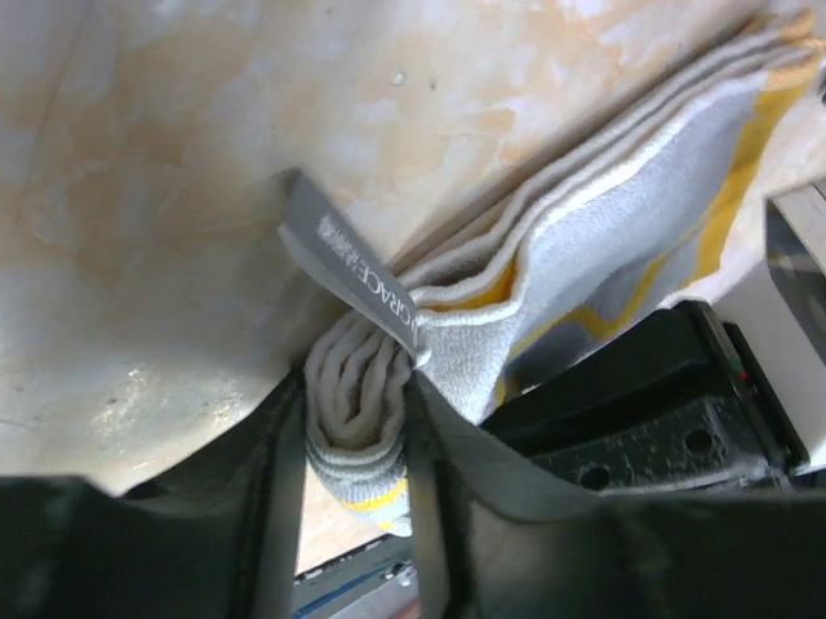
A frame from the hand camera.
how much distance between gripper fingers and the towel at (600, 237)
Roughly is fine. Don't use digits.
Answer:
Three inches.
